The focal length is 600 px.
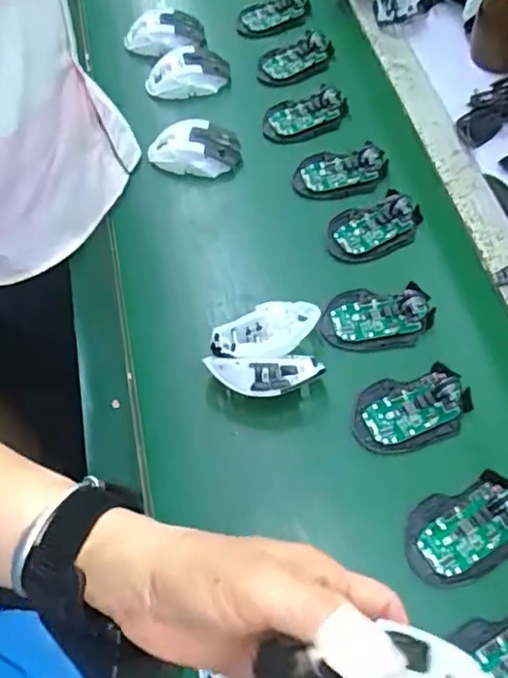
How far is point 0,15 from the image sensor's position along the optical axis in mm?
508

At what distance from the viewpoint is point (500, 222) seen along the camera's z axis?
0.69 meters

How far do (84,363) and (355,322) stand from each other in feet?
0.95

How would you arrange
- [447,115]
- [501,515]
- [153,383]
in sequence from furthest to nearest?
1. [447,115]
2. [153,383]
3. [501,515]

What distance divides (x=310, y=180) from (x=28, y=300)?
360mm

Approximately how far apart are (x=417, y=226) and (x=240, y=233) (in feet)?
0.67

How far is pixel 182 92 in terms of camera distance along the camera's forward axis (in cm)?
82.9

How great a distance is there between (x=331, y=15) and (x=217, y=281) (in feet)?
1.73

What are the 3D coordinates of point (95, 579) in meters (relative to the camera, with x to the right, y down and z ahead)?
(-0.067, 0.102, 0.253)

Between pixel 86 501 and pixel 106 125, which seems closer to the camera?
pixel 86 501

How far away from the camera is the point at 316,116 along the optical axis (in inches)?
31.39

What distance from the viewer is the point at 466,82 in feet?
2.68

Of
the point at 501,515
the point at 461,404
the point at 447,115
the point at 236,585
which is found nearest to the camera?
the point at 236,585

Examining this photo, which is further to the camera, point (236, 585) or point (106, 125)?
point (106, 125)

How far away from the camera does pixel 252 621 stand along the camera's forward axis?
21.8 cm

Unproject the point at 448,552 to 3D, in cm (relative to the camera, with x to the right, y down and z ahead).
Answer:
(16.6, 18.2, 50.9)

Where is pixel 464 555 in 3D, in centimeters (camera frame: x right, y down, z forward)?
(18.0, 18.4, 50.8)

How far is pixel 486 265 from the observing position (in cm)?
67.6

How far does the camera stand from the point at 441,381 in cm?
58.1

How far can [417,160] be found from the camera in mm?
759

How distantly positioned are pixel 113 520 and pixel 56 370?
0.55 meters

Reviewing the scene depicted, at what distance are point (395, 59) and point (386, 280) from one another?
0.38 m

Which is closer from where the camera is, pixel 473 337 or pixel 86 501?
pixel 86 501
